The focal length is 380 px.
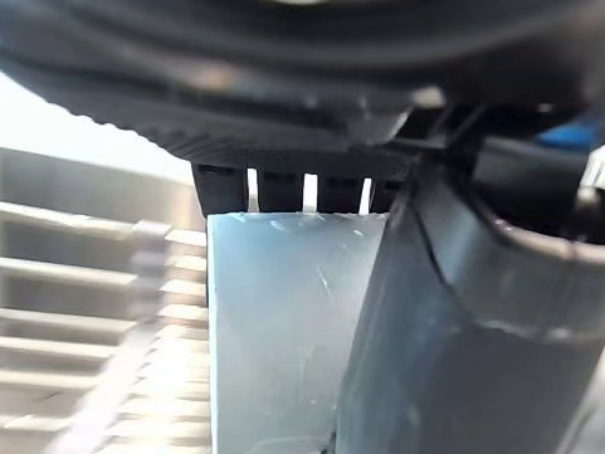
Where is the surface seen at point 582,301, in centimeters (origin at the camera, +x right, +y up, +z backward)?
(3.6, -0.9, -4.5)

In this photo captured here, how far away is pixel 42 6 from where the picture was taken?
0.045 meters

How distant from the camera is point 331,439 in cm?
8.6

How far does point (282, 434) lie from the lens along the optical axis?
90 millimetres

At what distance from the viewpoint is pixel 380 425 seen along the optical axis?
6.1cm

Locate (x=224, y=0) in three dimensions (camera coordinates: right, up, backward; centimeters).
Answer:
(-0.8, 2.3, -4.3)

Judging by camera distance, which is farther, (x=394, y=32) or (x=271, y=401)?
(x=271, y=401)

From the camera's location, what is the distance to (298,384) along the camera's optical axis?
0.088m

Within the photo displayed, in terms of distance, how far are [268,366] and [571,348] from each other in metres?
0.063

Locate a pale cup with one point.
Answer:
(282, 332)

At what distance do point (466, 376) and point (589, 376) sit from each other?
19mm

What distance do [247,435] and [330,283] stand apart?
0.042 m

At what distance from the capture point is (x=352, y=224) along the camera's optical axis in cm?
9.2

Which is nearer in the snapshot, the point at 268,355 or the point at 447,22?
the point at 447,22

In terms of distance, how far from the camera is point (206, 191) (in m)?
0.102

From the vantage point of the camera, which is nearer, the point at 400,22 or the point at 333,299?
the point at 400,22

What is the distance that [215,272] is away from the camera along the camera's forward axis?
9.1cm
